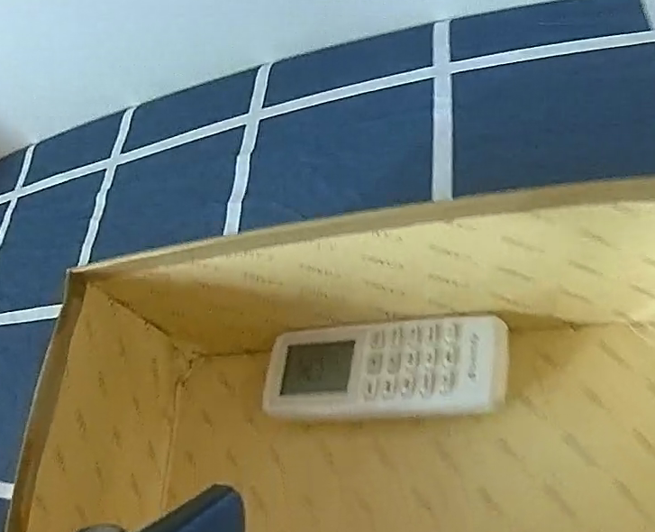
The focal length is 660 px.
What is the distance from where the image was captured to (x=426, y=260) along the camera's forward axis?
28.9cm

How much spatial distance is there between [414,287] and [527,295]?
5.2cm

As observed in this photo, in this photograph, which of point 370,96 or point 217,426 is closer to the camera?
point 217,426

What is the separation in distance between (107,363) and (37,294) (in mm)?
237

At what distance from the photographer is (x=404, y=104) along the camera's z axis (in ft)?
1.482

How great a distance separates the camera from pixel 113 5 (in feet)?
1.686

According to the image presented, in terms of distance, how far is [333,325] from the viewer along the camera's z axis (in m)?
0.350

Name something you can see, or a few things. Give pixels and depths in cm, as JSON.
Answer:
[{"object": "blue checked bed cover", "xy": [565, 111], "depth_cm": 38.8}]

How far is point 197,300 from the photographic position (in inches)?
13.74

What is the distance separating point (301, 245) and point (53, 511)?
18.7cm

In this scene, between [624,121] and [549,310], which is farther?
[624,121]

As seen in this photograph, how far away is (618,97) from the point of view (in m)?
0.374

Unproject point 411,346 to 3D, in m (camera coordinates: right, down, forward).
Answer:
(0.041, 0.039, 0.325)

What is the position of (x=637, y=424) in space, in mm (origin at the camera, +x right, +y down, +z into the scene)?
(138, 71, 272)

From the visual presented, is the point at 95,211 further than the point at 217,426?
Yes

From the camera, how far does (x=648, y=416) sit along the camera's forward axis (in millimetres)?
271

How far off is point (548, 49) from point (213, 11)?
0.262m

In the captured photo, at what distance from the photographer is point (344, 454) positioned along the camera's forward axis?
334 mm
